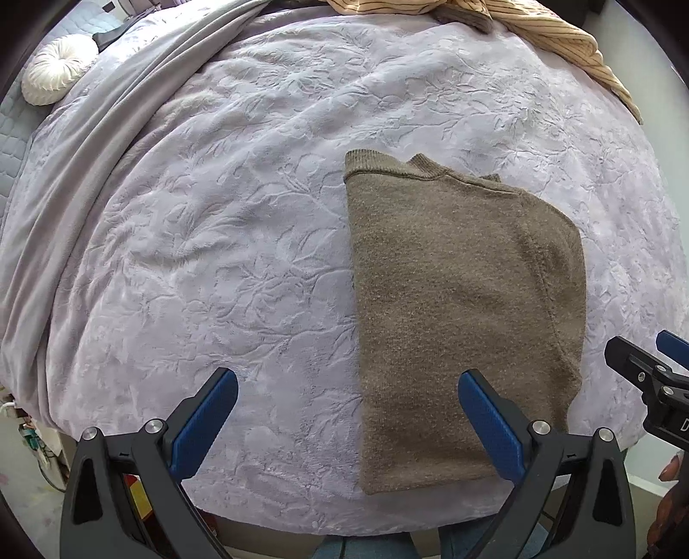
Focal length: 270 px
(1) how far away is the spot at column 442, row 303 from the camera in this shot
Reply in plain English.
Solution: The scene depth at the spot at column 442, row 303 is 0.200 m.
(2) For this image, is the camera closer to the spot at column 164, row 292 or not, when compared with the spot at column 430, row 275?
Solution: No
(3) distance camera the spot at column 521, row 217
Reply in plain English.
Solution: The spot at column 521, row 217 is at a depth of 0.213 m.
